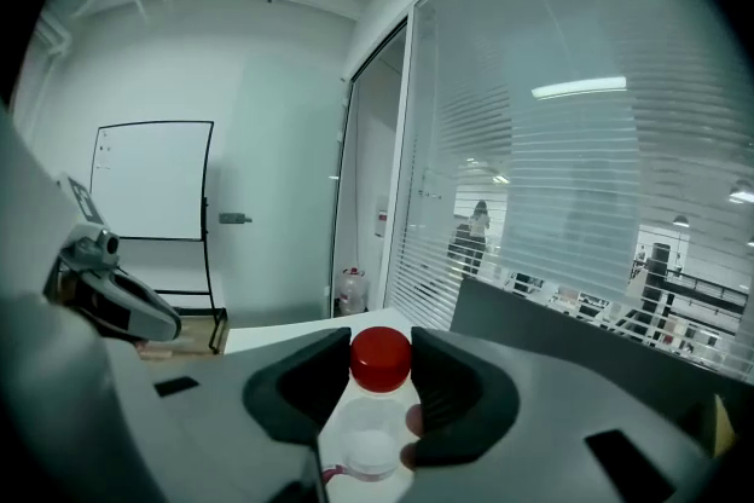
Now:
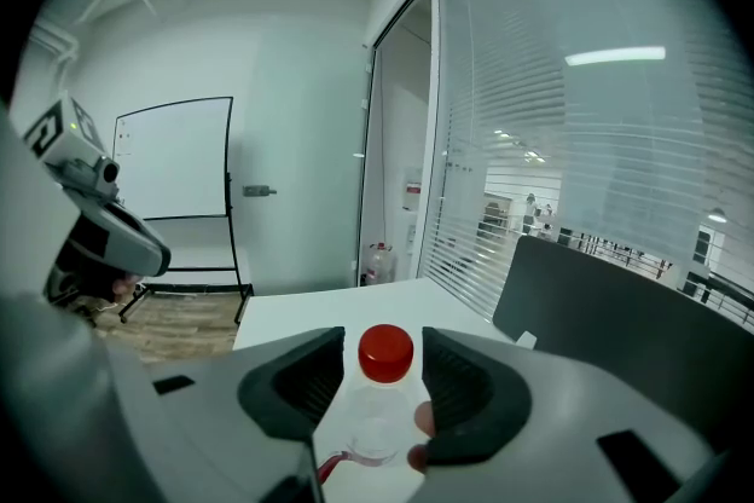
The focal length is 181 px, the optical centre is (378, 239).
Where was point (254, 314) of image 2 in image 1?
[235, 345]
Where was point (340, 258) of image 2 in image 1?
[313, 284]
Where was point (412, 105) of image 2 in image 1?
[385, 136]
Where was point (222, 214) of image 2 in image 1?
[198, 238]
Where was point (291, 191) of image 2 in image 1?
[267, 220]
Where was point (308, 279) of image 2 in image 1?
[282, 305]
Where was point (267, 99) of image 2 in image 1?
[247, 128]
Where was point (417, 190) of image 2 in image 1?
[385, 218]
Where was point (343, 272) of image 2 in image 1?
[317, 298]
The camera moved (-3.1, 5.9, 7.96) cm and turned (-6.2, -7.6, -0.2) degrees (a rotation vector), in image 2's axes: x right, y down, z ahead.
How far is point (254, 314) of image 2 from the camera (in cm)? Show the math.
Same point in image 1: (235, 345)
Lens distortion: too large to triangulate
Depth ≈ 38.1 cm
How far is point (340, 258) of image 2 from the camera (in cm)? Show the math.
Same point in image 1: (313, 284)
Lens distortion: small
Corrected for the turn = (313, 284) rotated by (6.2, 7.6, 0.2) degrees = (340, 262)
Parallax in y = 262 - 258 = 4 px, too small to triangulate
Depth ≈ 158.4 cm
